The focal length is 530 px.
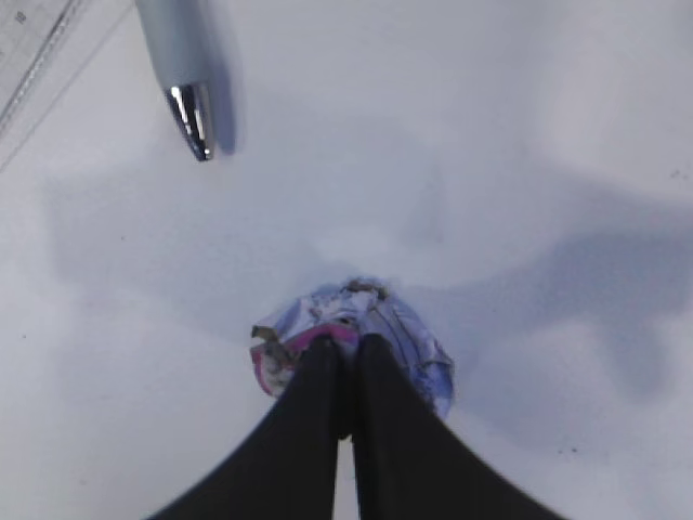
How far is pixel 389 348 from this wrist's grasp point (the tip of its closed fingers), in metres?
0.017

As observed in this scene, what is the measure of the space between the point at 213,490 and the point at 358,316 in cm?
5.8

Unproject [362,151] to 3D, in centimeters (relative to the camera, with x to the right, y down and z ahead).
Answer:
(0.3, -2.0, 12.0)

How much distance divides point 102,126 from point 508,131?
0.092m

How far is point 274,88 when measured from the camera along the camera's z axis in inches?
4.65

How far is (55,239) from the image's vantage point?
133mm

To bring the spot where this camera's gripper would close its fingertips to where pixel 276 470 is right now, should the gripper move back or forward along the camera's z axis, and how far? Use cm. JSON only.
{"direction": "back", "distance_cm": 5.2}

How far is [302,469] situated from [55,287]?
9.7 centimetres

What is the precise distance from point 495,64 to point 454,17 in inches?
0.51

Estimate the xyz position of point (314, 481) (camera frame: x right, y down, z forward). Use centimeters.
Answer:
(-0.4, 3.0, 6.7)

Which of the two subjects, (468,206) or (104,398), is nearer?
(468,206)

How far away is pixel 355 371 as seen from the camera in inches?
4.31

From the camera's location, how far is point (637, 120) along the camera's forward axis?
112 mm

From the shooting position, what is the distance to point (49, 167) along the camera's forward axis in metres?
0.128

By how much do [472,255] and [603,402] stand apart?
4.8cm

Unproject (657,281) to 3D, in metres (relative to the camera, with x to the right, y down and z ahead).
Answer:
(0.069, 0.009, 0.120)

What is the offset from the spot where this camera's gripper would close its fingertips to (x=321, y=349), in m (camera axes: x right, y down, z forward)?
(-0.004, -0.003, -0.014)

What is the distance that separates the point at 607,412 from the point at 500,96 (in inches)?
3.13

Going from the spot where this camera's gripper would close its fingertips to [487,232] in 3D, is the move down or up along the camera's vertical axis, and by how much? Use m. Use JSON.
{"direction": "up", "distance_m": 0.027}

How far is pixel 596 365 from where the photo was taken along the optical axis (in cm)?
12.6

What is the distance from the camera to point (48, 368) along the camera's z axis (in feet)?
0.467

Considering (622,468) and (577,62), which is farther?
(622,468)

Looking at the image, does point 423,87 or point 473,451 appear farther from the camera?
point 473,451

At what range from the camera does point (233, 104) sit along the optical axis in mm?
120

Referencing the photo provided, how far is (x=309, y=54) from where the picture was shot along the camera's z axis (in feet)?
0.379
